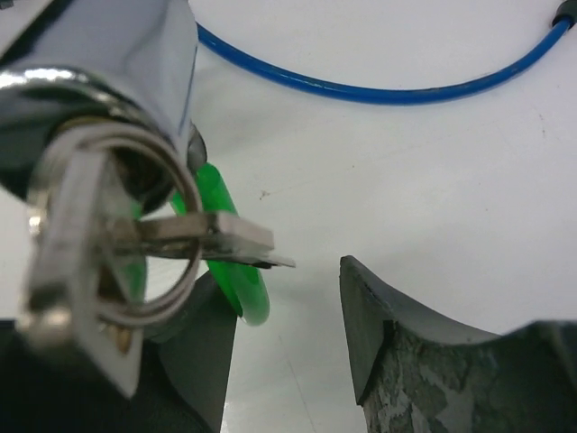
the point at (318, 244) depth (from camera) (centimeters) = 26
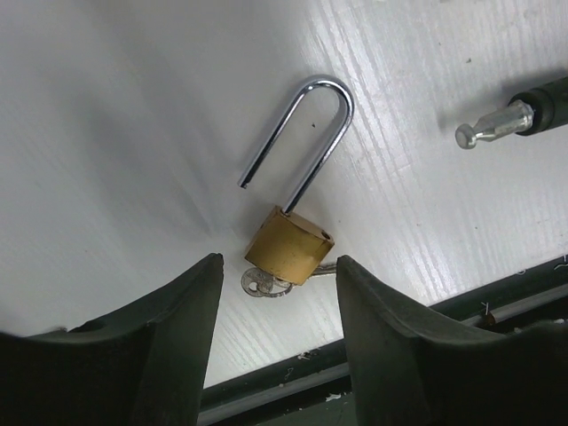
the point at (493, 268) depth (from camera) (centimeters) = 17
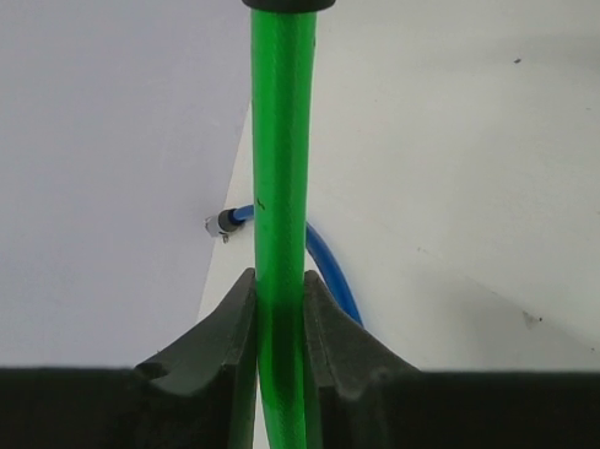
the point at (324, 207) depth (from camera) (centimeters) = 35
